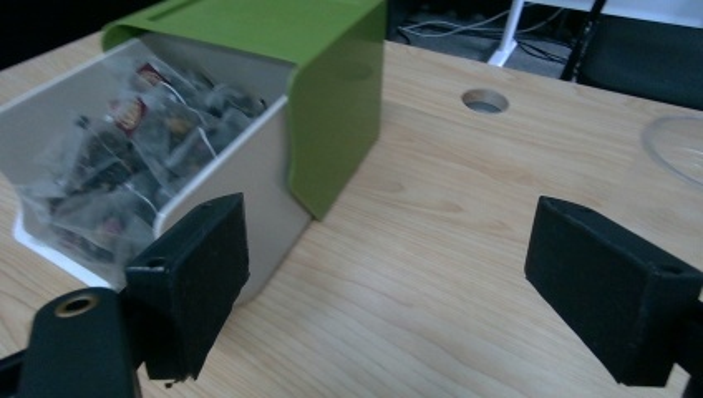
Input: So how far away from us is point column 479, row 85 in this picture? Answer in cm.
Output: Close to 41.4 cm.
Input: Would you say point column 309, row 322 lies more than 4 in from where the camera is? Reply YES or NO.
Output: YES
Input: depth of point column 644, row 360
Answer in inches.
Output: 2.5 in from the camera.
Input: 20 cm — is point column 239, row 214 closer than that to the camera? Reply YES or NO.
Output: YES
